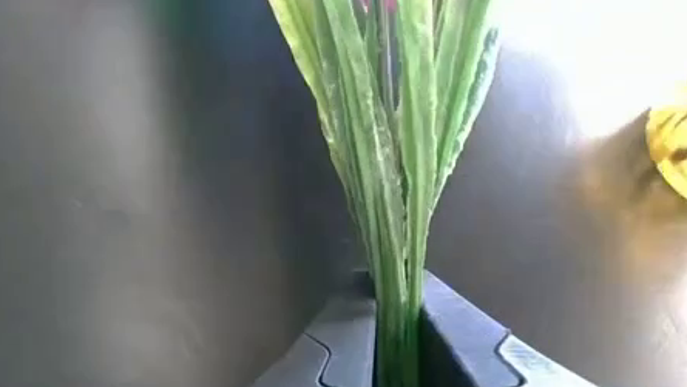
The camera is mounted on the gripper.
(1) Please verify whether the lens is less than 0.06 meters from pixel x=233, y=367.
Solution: No.
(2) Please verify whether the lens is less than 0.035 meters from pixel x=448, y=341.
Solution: No.
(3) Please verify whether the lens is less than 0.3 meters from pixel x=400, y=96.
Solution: Yes.
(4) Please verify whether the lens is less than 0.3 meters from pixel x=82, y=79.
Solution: Yes.
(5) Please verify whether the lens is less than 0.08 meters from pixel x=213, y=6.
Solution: No.
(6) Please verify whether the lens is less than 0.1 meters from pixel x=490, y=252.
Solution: No.
